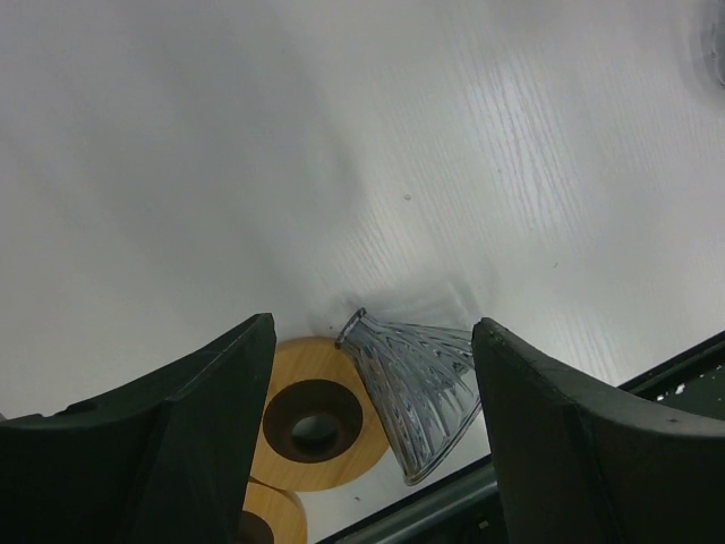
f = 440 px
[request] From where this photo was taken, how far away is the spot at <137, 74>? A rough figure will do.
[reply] approximately 0.23 m
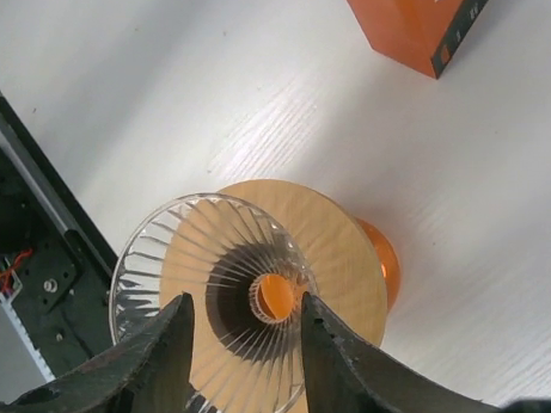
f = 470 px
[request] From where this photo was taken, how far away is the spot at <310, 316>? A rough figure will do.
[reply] approximately 0.12 m
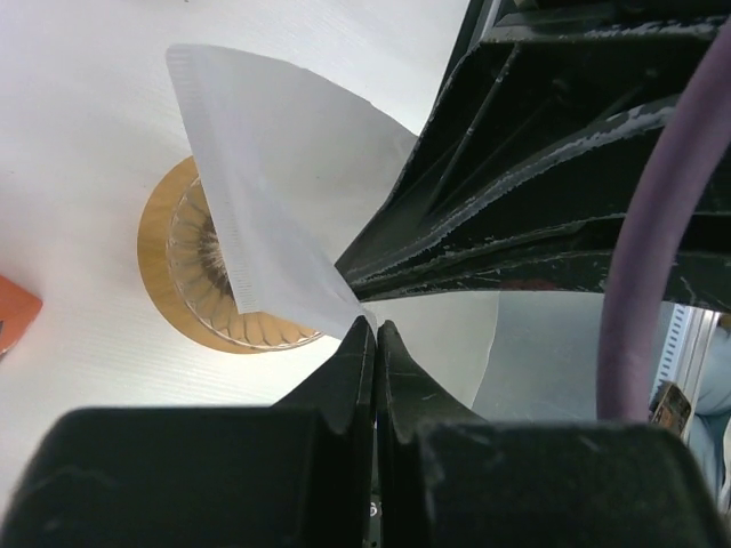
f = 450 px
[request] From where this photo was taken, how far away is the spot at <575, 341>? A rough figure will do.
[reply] approximately 0.58 m
